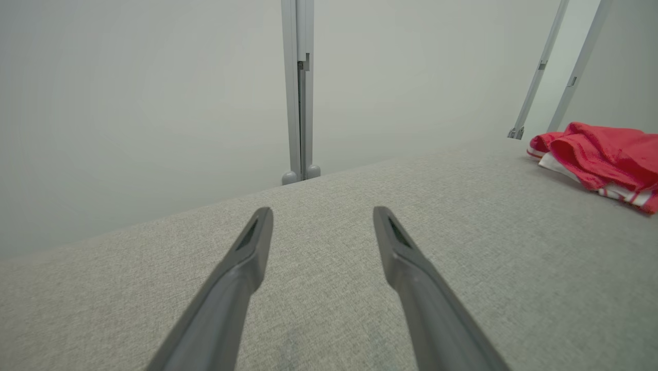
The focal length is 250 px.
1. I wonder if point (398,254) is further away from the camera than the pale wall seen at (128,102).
Nope.
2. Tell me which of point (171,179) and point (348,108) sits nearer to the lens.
Point (171,179).
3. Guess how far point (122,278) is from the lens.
Roughly 18.3 cm.
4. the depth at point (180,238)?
Roughly 22.7 cm.
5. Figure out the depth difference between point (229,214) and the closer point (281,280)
Roughly 8.4 cm.
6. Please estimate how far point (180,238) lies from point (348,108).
Roughly 52.8 cm.
